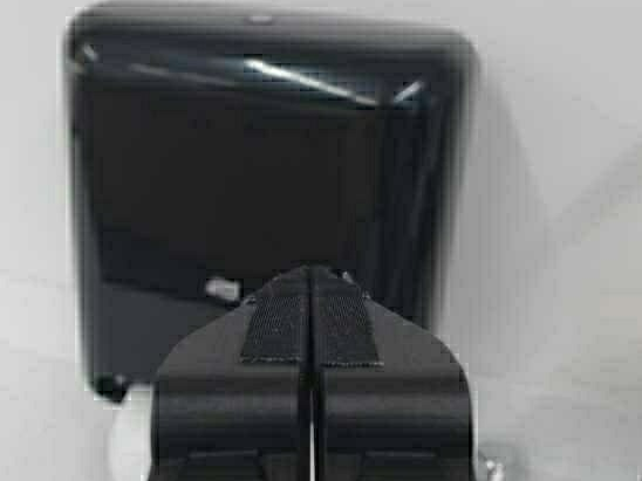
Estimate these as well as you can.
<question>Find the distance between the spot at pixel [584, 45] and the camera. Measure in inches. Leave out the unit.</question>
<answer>24.4</answer>
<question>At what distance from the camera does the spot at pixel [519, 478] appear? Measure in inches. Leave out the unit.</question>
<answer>29.7</answer>
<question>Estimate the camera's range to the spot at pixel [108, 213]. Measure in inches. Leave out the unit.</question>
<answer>23.6</answer>
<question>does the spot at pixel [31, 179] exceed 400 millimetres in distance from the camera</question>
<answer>yes</answer>
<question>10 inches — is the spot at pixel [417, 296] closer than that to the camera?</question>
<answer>no</answer>
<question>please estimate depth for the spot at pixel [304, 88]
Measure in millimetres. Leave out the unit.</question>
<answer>525</answer>
